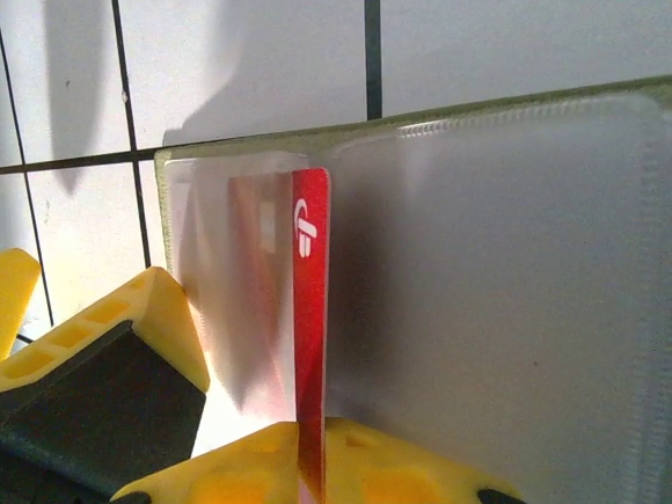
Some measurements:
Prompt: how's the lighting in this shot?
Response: Bright, strong light from one side, with clear shadows and some washed-out areas.

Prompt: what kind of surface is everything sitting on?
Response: A white tiled surface with dark grid lines.

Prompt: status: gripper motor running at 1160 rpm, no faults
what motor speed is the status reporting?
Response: The gripper motor is at 1160 rpm.

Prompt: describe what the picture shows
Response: Yellow gripper fingers hold a red card with a white logo at an open clear plastic sleeve or card holder with a greenish edge, on white tiles.

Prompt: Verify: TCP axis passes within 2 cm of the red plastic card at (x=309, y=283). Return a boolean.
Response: false

